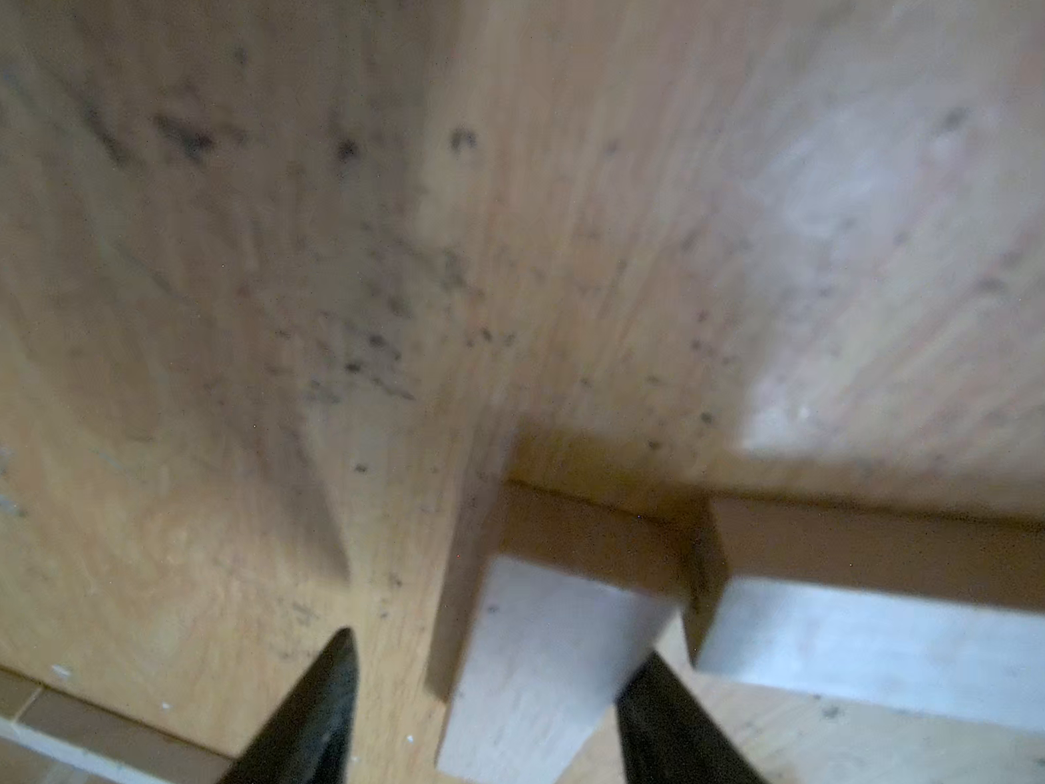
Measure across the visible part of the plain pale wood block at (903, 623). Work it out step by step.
Real span: about 2.7 cm
Edges: (891, 706), (920, 517)
Apparent span = sqrt((920 - 891)^2 + (706 - 517)^2) = 191 px
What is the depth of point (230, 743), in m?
0.181
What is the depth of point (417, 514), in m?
0.086
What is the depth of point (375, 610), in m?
0.106
